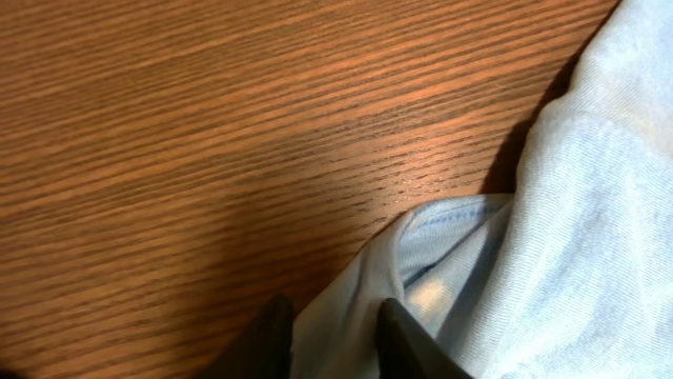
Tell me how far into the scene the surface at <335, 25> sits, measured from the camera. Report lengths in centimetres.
About 13.2 centimetres.
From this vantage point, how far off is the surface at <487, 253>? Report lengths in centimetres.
About 10.7 centimetres.
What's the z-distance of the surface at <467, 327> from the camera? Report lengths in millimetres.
About 100 millimetres.
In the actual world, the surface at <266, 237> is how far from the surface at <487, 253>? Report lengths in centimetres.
About 7.4 centimetres.
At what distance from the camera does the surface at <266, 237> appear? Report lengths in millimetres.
About 122 millimetres.
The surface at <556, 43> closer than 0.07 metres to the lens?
No.
